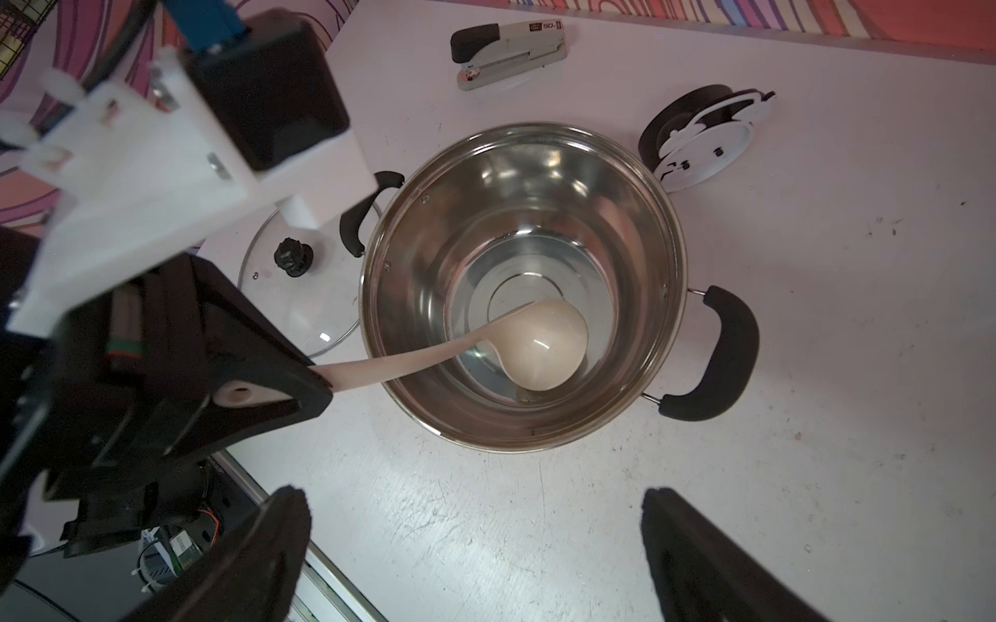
Operator: What lateral and vertical jog brings the TCP onto the line toward the steel pot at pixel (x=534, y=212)? A rough figure will do.
Robot: 5 cm right, 1 cm up
Operator: how far is the spoon in front of gripper along the direction its pointing
A rough figure will do.
Robot: Approx. 23 cm
Operator: Which way is the spoon, left or right of the gripper jaws?
Robot: Right
Operator: How far should the end effector advance along its axis to be level with the steel pot? A rough figure will do.
Robot: Approx. 32 cm
